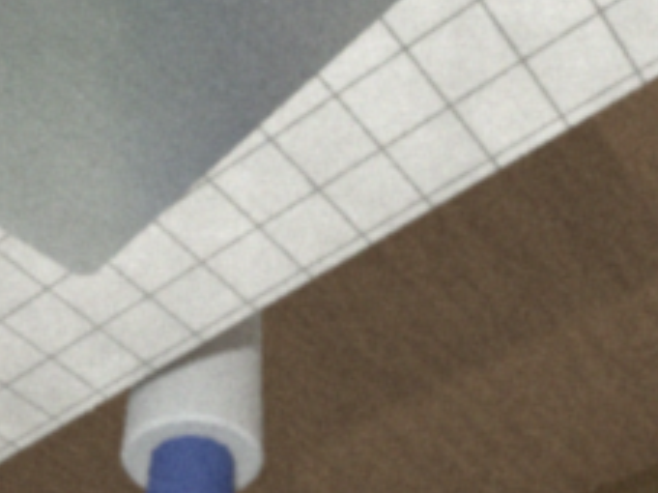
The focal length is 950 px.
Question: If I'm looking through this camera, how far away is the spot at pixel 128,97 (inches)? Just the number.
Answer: 17.8

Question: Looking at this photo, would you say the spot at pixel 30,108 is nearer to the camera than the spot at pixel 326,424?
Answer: Yes

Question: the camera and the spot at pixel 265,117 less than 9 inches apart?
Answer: No

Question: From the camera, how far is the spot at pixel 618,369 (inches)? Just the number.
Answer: 78.6

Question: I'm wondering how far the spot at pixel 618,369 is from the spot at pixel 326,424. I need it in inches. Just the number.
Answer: 24.4

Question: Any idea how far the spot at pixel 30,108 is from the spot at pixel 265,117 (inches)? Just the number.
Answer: 4.5

